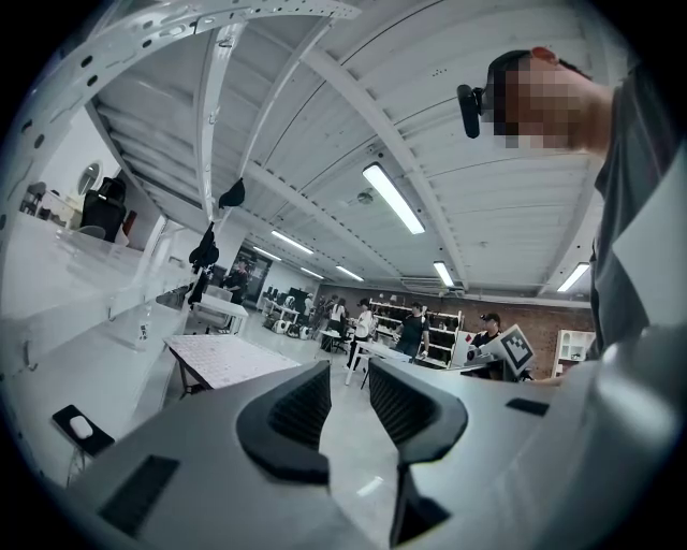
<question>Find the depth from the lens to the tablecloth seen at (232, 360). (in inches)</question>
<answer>roughly 32.1in</answer>
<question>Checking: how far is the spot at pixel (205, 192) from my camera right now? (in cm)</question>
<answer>roughly 49.2cm</answer>
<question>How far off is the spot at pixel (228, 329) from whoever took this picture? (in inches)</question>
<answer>roughly 92.6in</answer>
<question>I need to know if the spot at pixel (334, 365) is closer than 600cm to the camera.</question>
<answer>yes</answer>
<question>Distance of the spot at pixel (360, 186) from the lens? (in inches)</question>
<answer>roughly 85.3in</answer>
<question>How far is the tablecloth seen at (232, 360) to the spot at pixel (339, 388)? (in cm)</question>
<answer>roughly 200.1cm</answer>
